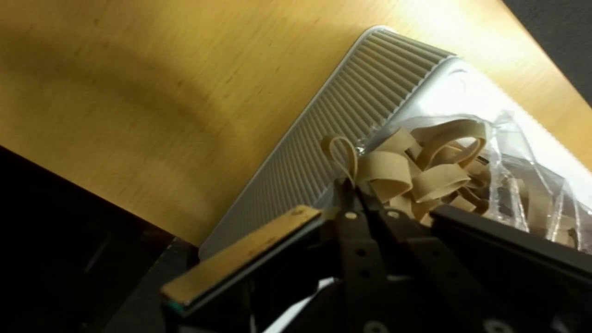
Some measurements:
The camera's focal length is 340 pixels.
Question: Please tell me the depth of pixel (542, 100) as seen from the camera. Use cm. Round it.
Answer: That's 42 cm.

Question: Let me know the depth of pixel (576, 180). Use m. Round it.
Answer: It's 0.28 m away.

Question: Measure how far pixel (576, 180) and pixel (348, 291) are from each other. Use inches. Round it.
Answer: Just about 12 in.

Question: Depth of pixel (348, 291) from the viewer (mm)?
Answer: Around 80 mm.

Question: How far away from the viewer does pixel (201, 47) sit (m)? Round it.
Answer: About 0.35 m from the camera.

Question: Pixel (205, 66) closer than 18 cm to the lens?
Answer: no

